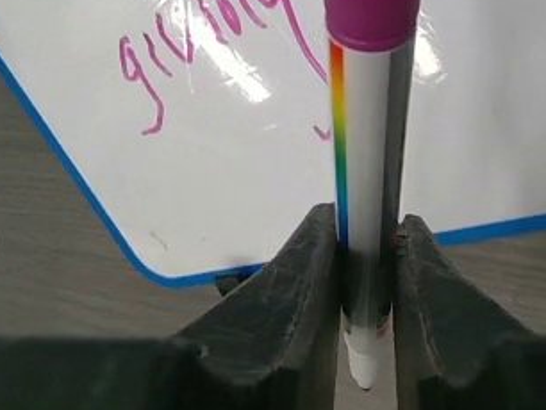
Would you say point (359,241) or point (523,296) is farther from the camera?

Point (523,296).

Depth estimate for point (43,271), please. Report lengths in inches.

17.9 in.

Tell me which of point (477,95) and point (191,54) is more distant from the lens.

Point (191,54).

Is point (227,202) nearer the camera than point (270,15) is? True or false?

False.

